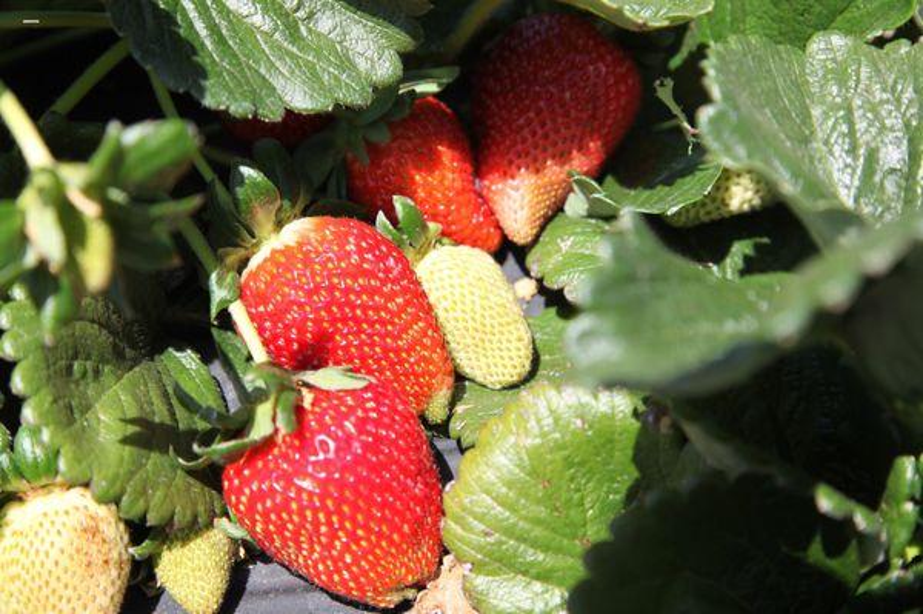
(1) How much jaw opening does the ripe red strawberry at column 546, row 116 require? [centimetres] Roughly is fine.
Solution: 3 centimetres
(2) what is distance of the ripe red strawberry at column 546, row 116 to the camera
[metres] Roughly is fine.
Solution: 0.37 metres
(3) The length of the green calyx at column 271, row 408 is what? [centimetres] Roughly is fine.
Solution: 3 centimetres
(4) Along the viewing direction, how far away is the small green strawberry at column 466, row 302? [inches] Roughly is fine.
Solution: 14 inches
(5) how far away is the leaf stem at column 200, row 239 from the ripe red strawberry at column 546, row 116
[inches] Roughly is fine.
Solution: 3 inches
